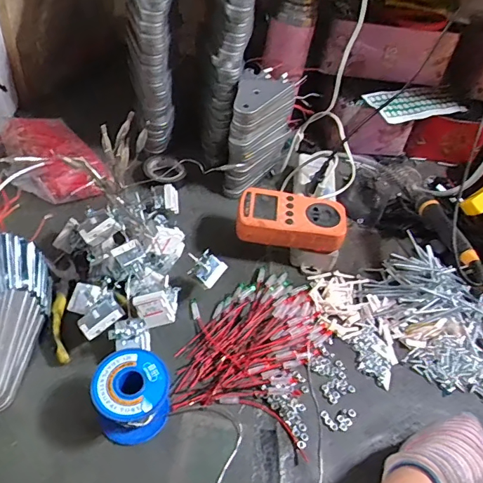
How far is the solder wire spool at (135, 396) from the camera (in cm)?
40.4
